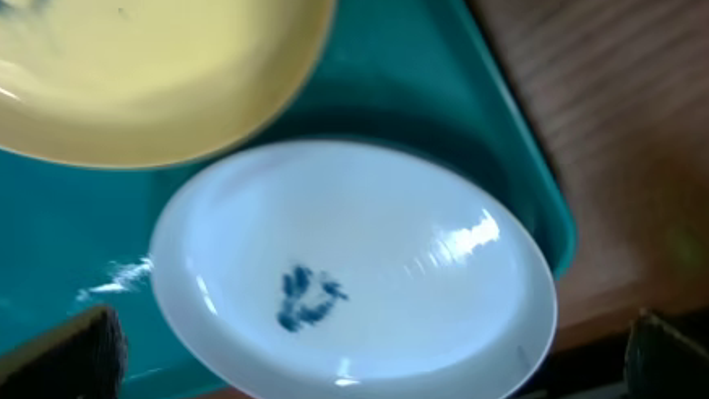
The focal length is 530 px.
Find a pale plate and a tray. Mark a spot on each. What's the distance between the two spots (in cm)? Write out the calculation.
Pale plate: at (351, 276), depth: about 26.1 cm
Tray: at (5, 235), depth: about 26.9 cm
Difference across the image: about 18.0 cm
Depth difference = 26.9 - 26.1 = 0.8 cm
Distance = sqrt(difference across the image^2 + depth difference^2) = sqrt(18.0^2 + 0.8^2) = 18.0 cm
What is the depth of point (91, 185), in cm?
24.5
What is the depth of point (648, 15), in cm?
18.3
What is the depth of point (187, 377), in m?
0.33
